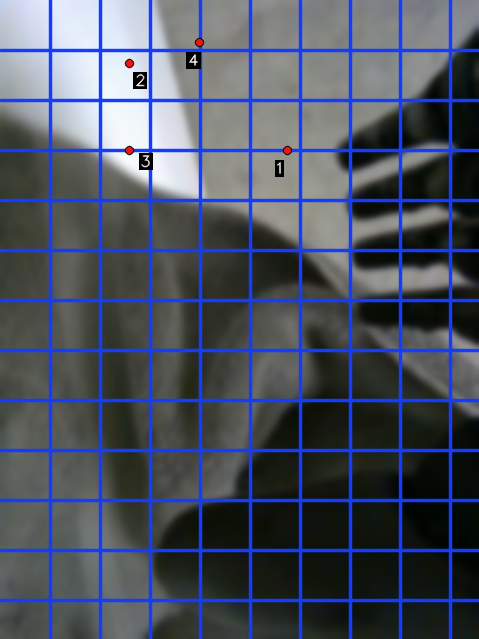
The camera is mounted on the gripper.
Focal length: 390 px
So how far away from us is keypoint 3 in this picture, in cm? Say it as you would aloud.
thirty-four centimetres
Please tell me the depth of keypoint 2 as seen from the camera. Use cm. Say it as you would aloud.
thirty-five centimetres
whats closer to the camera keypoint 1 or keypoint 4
keypoint 4
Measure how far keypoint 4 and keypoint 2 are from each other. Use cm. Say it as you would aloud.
eighteen centimetres
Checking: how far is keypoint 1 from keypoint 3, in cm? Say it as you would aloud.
thirty-one centimetres
